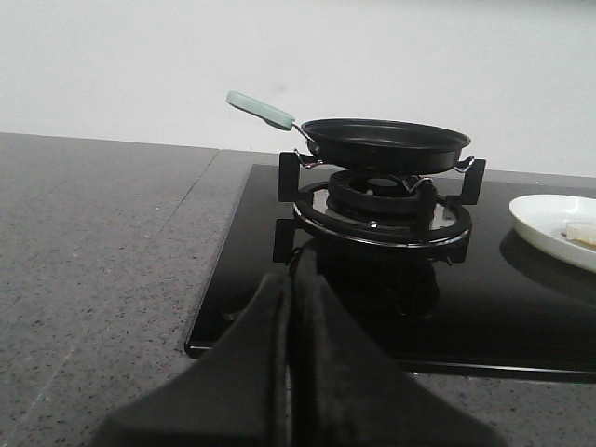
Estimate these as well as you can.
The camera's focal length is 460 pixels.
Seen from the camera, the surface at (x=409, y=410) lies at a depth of 63 mm.
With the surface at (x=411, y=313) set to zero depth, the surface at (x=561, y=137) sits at 433 mm.
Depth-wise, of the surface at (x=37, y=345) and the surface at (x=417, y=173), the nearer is the surface at (x=37, y=345).
